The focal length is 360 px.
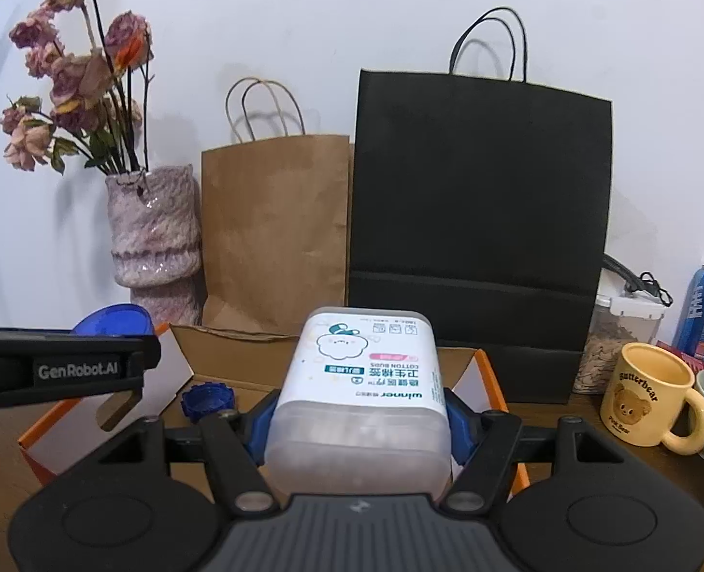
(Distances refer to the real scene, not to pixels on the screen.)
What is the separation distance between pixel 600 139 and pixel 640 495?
336 millimetres

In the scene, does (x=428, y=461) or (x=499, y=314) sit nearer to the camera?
(x=428, y=461)

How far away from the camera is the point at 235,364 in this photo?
364 millimetres

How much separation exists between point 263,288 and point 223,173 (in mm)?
158

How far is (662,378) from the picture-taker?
0.916 ft

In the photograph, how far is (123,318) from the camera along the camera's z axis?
0.19 m

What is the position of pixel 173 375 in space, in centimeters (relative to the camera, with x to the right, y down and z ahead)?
(-19.4, 9.4, 34.5)

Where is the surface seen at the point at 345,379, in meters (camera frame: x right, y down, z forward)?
(-0.002, 0.032, 0.119)

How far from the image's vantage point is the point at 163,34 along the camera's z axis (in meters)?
0.41

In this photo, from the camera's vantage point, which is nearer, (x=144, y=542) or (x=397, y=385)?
(x=144, y=542)

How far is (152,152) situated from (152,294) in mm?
233

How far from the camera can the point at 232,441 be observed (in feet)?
0.26

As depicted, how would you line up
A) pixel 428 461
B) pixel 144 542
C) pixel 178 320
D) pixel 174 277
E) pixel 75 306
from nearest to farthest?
1. pixel 144 542
2. pixel 428 461
3. pixel 174 277
4. pixel 178 320
5. pixel 75 306

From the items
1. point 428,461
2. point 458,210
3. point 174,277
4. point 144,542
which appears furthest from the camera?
point 174,277

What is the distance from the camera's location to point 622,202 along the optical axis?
370 millimetres

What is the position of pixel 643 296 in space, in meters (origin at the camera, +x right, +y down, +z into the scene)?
(0.336, 0.006, 0.314)

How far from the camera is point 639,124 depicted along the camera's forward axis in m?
0.33

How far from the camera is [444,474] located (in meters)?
0.10

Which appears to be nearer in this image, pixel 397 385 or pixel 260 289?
pixel 397 385

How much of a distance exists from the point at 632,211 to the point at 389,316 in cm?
43.9

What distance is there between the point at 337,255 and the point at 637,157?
426mm

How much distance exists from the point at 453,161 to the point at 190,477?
0.35 meters

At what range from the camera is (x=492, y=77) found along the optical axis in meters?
0.36
